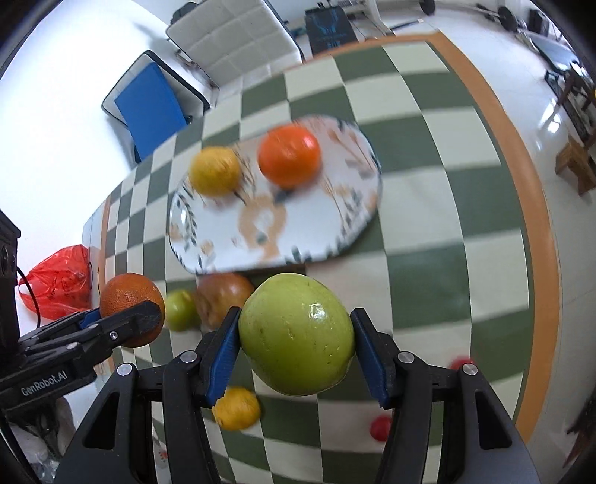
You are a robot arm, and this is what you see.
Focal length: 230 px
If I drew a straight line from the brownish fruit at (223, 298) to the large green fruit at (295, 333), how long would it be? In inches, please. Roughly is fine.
About 5 inches.
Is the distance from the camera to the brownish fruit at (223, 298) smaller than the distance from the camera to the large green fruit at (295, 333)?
No
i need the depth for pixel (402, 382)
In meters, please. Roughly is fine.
Around 0.07 meters.
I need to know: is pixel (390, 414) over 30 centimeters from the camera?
No
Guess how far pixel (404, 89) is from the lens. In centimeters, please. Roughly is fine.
Around 21 centimeters.
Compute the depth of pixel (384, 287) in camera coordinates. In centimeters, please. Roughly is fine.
Maybe 20 centimeters.
